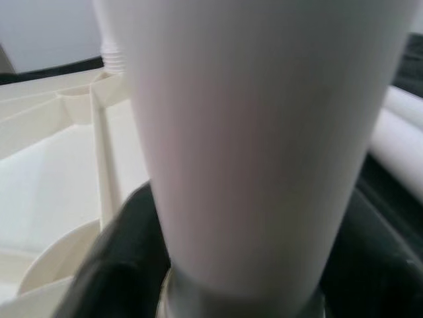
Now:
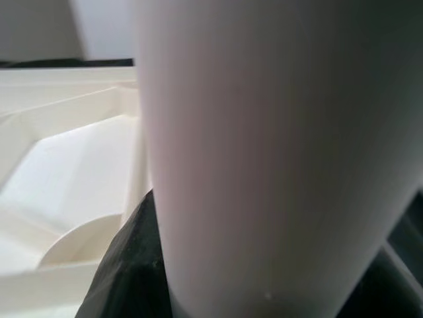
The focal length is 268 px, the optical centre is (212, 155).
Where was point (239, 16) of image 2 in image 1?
out of view
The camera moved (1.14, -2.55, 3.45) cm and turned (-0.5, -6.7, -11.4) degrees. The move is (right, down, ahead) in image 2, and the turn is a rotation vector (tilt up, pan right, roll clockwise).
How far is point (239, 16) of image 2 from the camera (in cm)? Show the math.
Same point in image 1: out of view, so can't triangulate
Estimated depth ≈ 4.2 cm
